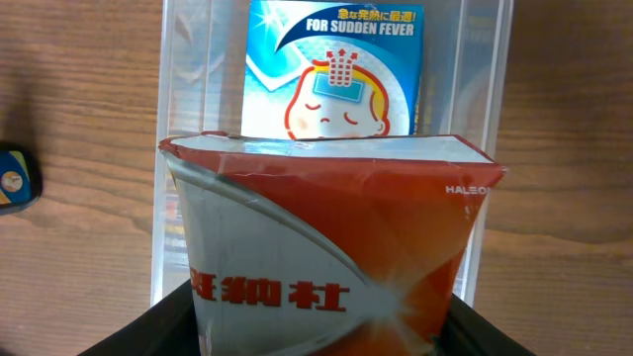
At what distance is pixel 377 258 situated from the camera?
0.062m

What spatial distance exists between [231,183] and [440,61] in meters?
0.199

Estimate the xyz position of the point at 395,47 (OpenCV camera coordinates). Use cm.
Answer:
(4.7, -7.4, 18.4)

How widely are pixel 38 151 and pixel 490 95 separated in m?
0.327

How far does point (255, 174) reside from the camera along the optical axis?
0.061 meters

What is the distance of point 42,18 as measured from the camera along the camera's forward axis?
0.742 feet

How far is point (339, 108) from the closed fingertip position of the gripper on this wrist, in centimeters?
12.2

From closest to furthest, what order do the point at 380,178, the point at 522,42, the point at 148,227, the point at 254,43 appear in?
the point at 380,178
the point at 254,43
the point at 522,42
the point at 148,227

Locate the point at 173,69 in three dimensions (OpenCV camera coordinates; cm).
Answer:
(-9.8, -7.5, 22.4)

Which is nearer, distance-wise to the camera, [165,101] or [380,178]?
[380,178]

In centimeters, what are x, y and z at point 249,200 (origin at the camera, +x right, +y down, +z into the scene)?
(-1.2, 0.5, 6.2)

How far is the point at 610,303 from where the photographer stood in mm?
223

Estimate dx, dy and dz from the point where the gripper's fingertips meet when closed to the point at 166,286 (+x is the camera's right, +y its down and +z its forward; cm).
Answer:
(-11.1, 4.8, 14.6)

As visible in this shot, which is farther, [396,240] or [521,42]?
[521,42]

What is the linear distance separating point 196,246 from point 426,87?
0.196 m

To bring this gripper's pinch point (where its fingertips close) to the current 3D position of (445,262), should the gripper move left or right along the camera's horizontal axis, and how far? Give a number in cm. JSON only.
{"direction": "right", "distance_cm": 2.6}

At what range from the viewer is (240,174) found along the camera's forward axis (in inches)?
2.40

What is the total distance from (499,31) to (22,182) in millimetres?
341

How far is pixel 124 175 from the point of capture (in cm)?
23.4

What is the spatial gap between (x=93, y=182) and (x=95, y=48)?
96mm

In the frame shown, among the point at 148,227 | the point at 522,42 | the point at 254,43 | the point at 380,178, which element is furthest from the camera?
the point at 148,227

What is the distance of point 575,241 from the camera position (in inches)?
8.68

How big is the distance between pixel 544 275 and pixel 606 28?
6.64 inches

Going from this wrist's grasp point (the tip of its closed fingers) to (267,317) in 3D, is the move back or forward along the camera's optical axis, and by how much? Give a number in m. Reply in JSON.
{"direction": "back", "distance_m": 0.030}

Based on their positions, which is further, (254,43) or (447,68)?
(447,68)

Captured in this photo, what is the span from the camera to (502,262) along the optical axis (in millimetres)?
225

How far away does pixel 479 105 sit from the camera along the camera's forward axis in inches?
8.48
